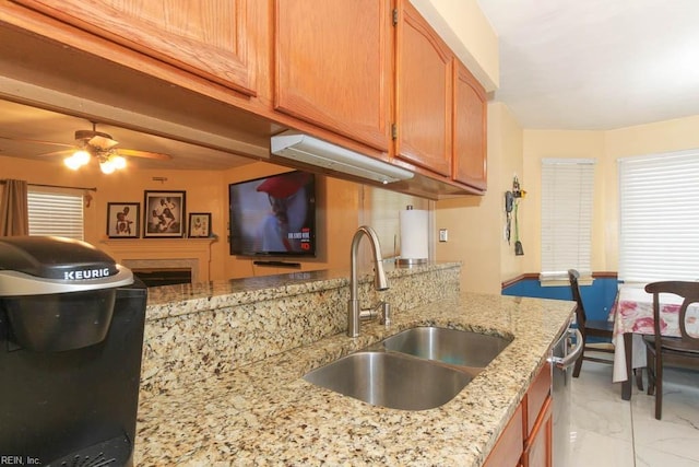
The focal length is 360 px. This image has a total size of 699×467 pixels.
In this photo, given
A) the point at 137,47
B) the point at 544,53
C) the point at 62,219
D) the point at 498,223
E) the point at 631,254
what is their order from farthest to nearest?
the point at 62,219 > the point at 631,254 > the point at 498,223 > the point at 544,53 > the point at 137,47

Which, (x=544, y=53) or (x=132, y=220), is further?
(x=132, y=220)

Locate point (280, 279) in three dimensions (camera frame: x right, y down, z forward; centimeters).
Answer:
(-24, 16, 124)

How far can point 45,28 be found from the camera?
497 mm

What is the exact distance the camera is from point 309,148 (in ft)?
3.30

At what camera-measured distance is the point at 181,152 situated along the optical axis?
13.0 feet

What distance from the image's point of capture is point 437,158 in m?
1.57

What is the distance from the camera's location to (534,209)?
12.4ft

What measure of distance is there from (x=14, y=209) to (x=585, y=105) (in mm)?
6082

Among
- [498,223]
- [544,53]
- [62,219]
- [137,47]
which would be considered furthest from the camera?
[62,219]

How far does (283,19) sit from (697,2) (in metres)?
2.28

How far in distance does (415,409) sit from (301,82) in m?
1.01

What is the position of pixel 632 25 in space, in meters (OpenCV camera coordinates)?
(1.59, -1.17, 2.01)

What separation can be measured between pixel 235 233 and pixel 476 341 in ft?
12.0

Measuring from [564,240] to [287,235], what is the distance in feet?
9.52

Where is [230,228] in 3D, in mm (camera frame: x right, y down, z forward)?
(-1526, -70, 4605)

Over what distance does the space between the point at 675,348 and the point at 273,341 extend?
8.90 feet

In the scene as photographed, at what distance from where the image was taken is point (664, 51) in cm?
229

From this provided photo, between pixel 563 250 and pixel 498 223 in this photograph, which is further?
pixel 563 250

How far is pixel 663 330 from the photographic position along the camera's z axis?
244 cm

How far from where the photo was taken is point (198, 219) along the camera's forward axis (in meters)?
5.18

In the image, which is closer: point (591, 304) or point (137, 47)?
point (137, 47)

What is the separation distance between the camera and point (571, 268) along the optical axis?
3.75 m
